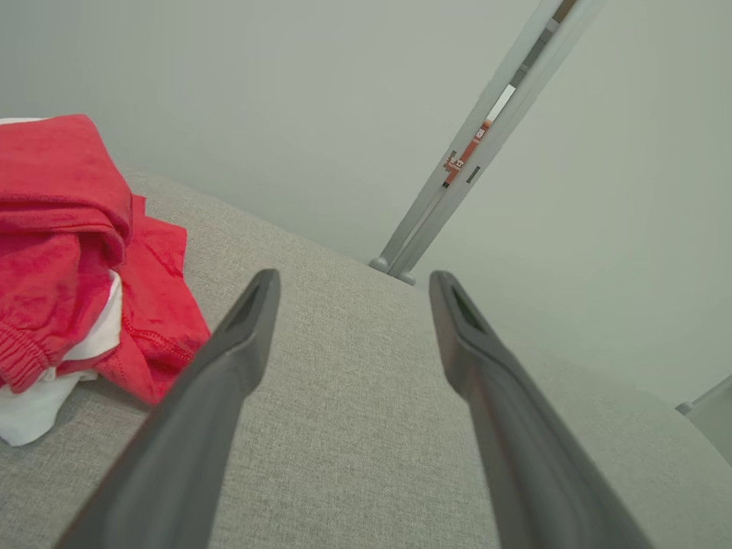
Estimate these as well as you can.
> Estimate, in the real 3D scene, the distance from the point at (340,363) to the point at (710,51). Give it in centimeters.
It comes to 78.6cm.
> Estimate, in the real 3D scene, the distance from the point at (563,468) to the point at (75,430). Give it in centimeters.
It comes to 21.9cm.
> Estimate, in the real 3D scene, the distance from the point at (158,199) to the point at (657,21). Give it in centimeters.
It comes to 77.3cm.
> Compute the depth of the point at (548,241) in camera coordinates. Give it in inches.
30.2in.
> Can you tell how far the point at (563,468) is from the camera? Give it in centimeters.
Somewhere near 5.8cm.
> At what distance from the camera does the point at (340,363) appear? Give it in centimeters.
It's about 30.2cm away.
